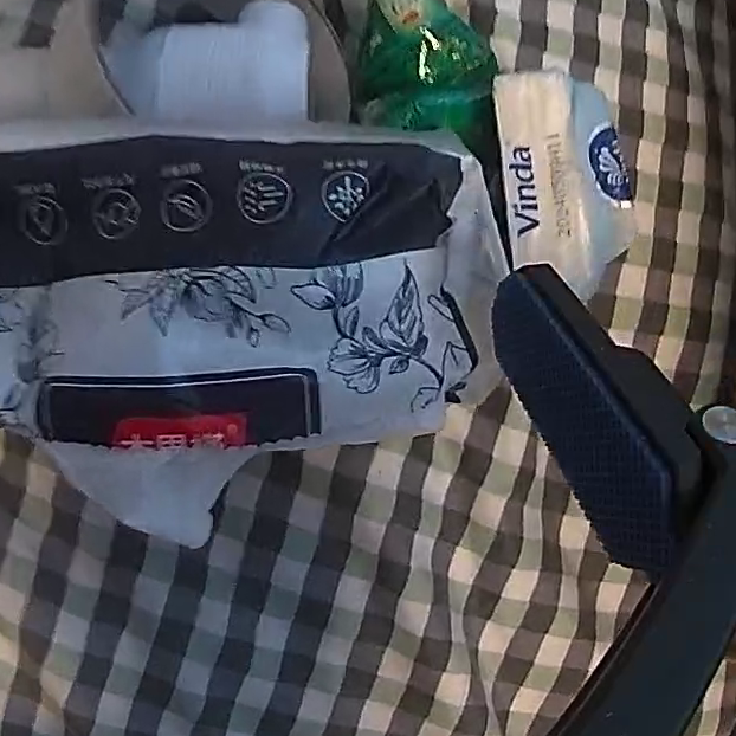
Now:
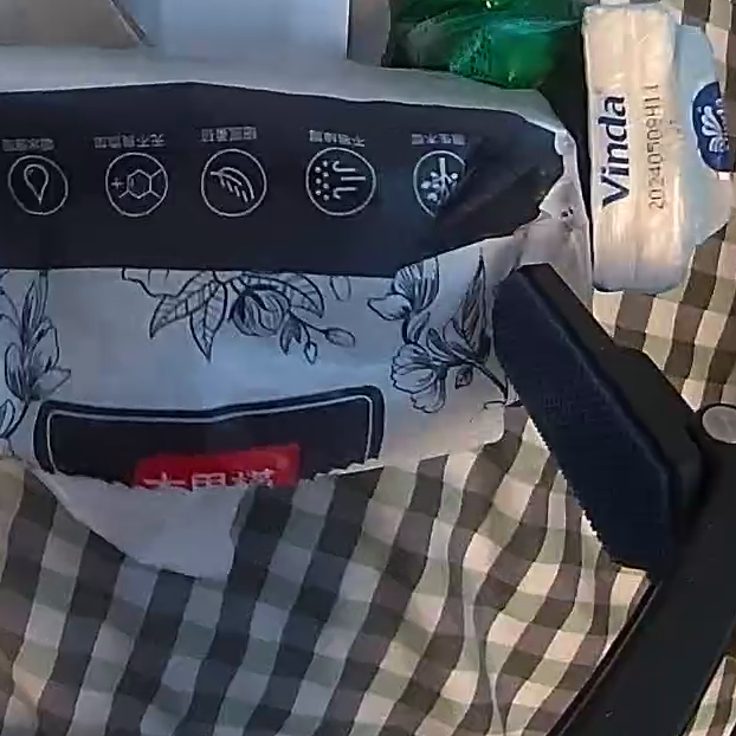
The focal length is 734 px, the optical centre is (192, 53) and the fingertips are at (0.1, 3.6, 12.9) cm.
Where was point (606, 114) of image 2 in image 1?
[515, 161]
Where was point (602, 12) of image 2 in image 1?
[509, 78]
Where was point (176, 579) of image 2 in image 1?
[192, 589]
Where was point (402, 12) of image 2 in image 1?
[358, 95]
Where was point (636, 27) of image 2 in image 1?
[536, 88]
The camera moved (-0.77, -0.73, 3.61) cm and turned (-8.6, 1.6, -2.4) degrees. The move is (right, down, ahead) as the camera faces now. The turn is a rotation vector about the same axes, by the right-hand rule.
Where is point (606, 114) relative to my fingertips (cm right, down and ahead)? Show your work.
Same point in image 1: (515, 161)
Lens distortion: too large to triangulate
Estimated depth ~ 11.3 cm
Right of the camera ~ 7.2 cm
Down from the camera ~ 1.1 cm
Offset = (right, down, depth) - fingertips = (7.2, 1.1, 11.3) - (0.1, 3.6, 12.9) = (7.1, -2.5, -1.6) cm
If I closed now, would that point be between the fingertips? no
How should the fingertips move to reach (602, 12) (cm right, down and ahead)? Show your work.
Same point in image 1: (509, 78)
Lens distortion: too large to triangulate
Estimated depth ~ 11.7 cm
Right of the camera ~ 7.4 cm
Down from the camera ~ -0.7 cm
Offset = (right, down, depth) - fingertips = (7.4, -0.7, 11.7) - (0.1, 3.6, 12.9) = (7.3, -4.3, -1.2) cm
If I closed now, would that point be between the fingertips? no
